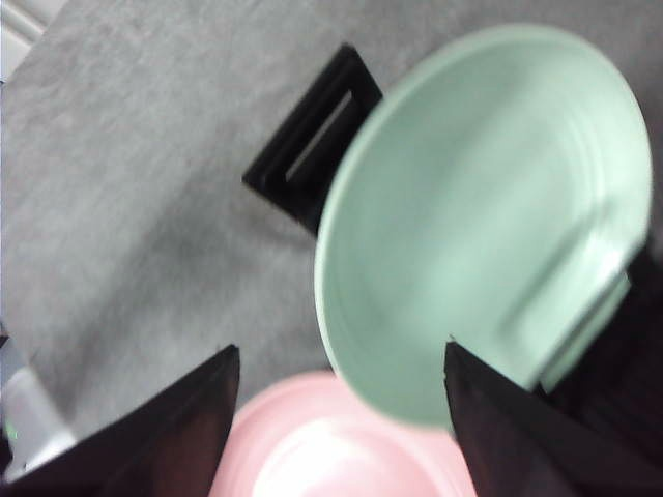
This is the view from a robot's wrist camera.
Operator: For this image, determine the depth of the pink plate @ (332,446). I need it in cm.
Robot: 32.8
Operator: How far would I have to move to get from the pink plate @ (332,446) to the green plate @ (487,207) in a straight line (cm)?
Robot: 19.8
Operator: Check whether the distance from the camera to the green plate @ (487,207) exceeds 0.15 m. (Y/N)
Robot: Y
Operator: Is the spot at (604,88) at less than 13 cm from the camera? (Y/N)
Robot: N
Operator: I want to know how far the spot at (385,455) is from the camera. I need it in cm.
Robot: 31.2
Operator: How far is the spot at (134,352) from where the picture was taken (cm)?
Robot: 41.3
